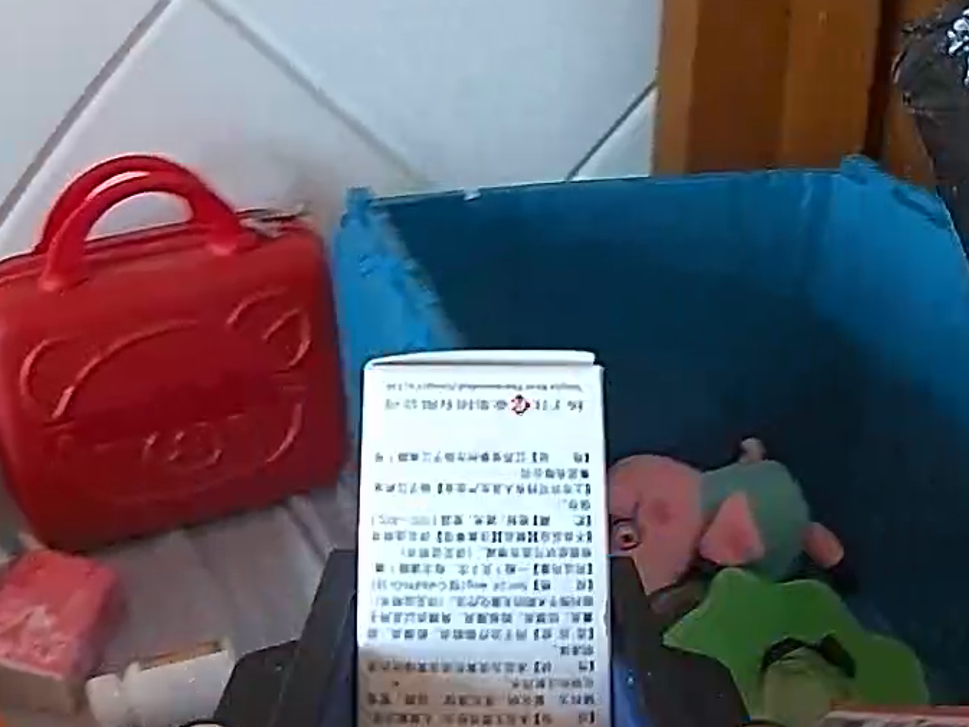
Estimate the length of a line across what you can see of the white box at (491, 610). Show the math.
Actual size ≈ 2.9 cm
Edge pixels: (357, 610), (609, 610)
Apparent size = 609 - 357 = 252 px
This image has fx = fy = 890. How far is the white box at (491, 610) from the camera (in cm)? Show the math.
Depth = focal length × actual size / apparent size = 890 × 2.9 / 252 = 10.2 cm
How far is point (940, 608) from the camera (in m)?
0.56
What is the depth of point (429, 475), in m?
0.10
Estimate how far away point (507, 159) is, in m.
0.84
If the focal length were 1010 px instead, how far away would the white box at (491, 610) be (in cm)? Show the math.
Depth = focal length × actual size / apparent size = 1010 × 2.9 / 252 = 11.6 cm
